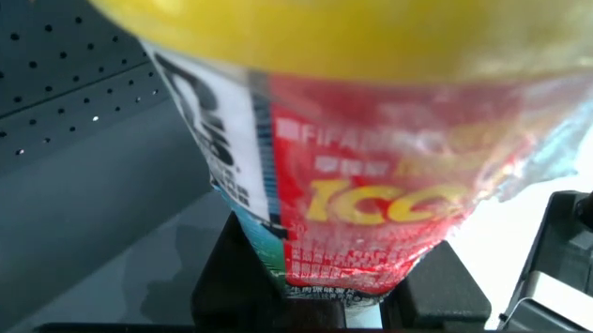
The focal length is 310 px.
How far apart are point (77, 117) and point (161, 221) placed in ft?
0.463

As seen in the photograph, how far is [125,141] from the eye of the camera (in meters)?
0.327

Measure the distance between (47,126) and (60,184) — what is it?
5.8cm

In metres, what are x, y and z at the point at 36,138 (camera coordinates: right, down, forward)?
(-0.245, -0.026, 0.288)

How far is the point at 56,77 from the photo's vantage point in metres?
0.281

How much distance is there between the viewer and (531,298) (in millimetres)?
353

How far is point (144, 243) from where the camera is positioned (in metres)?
0.263

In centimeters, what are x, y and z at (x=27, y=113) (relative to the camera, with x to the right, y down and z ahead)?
(-24.1, -4.8, 27.5)

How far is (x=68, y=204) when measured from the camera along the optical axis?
0.272 meters

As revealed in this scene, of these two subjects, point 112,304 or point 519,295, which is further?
point 519,295

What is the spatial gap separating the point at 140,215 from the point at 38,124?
0.129m

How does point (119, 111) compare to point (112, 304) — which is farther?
point (119, 111)

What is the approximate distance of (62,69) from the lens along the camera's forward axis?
282mm

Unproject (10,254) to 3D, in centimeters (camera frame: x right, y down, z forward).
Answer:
(-22.3, 6.9, 23.8)

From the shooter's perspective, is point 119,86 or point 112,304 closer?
point 112,304

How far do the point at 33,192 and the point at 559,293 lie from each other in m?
0.564

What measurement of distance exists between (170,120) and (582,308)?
0.514 metres

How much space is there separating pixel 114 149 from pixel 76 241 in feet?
0.336

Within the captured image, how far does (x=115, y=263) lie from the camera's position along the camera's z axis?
0.249 m

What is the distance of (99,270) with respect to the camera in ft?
0.799

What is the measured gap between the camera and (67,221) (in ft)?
0.861
